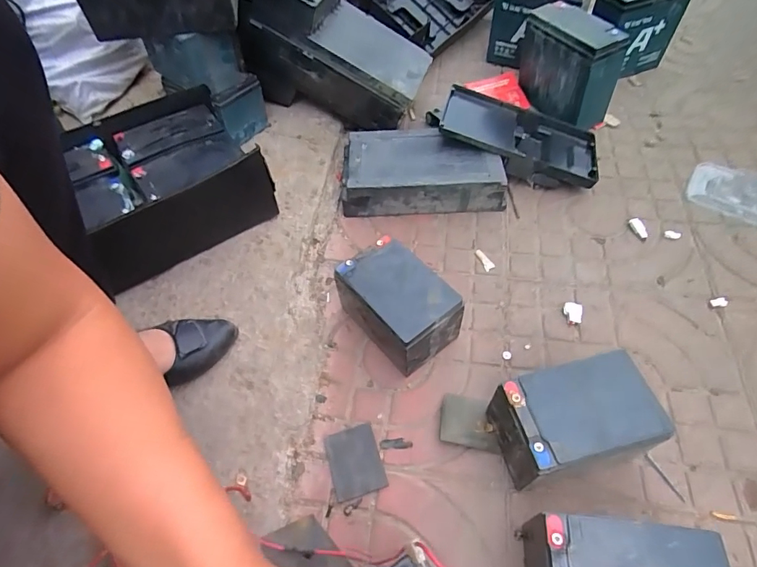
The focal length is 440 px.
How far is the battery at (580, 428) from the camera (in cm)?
48.6
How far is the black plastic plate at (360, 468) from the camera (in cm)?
52.9
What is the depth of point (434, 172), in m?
0.738
